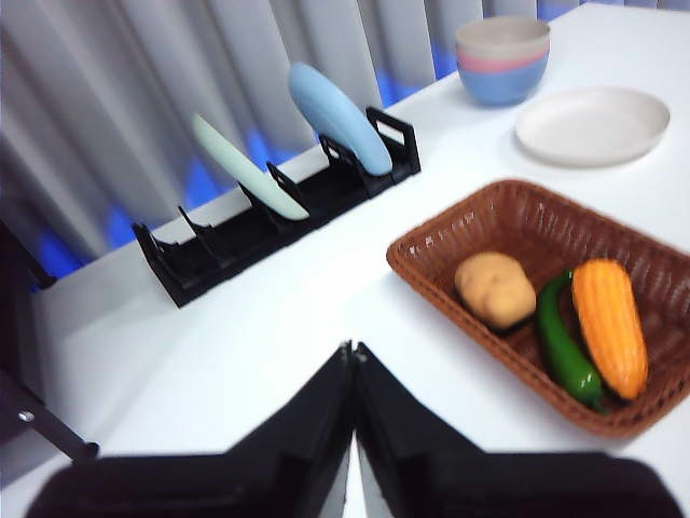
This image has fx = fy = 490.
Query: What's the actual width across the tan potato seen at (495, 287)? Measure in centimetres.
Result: ~6.3 cm
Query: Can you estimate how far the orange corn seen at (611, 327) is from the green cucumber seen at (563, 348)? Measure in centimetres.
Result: ~4.1 cm
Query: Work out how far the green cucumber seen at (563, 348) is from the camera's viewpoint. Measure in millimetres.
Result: ~410 mm
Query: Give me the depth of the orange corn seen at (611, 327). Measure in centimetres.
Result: ~39.8 cm
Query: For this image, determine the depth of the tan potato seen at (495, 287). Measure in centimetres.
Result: ~44.3 cm
